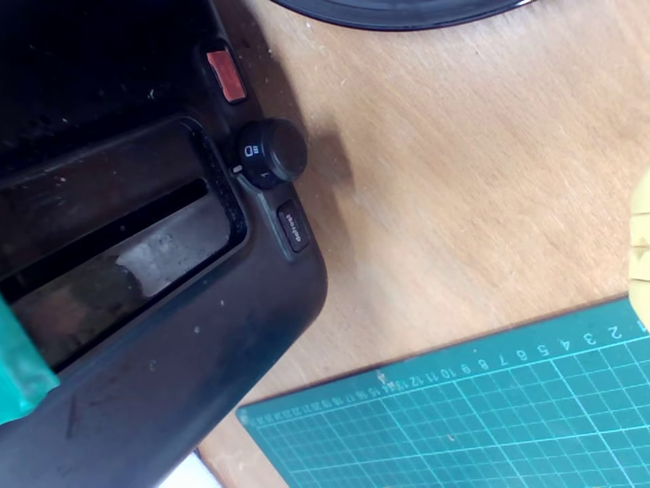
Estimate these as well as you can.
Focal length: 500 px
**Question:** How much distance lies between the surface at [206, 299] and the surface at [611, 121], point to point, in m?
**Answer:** 0.211

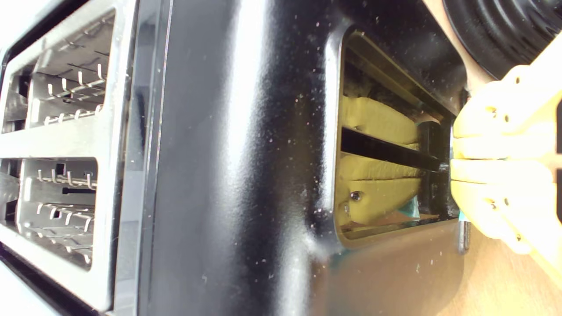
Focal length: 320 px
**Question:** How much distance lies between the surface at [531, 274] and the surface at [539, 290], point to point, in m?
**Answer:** 0.012

